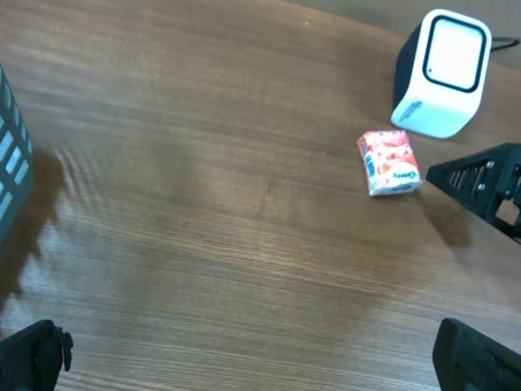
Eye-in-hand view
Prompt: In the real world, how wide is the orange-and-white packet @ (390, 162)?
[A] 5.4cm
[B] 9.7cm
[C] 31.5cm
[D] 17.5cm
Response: A

